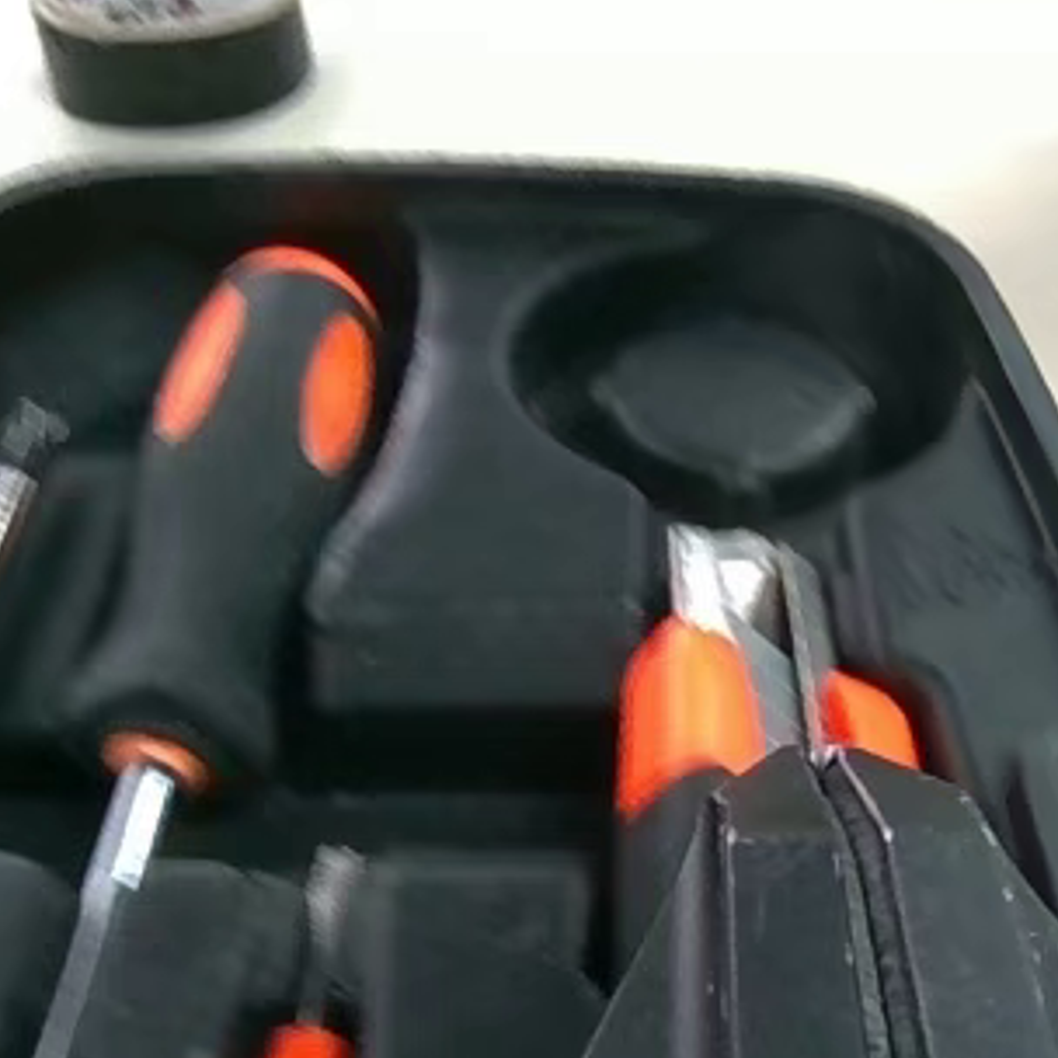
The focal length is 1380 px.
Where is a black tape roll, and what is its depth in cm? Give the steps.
Location: (175, 29)
Opposite edges: (43, 45), (299, 17)
Size in pixels = sqrt((299 - 43)**2 + (45 - 17)**2) = 258 px
Real size ~ 4.6 cm
Depth = focal length * real size / size in pixels = 1380 * 4.6 / 258 = 24.6 cm
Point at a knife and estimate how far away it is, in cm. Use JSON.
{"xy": [701, 680], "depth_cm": 12.4}
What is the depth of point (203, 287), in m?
0.185
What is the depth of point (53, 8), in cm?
25.1
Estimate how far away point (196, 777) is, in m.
0.131
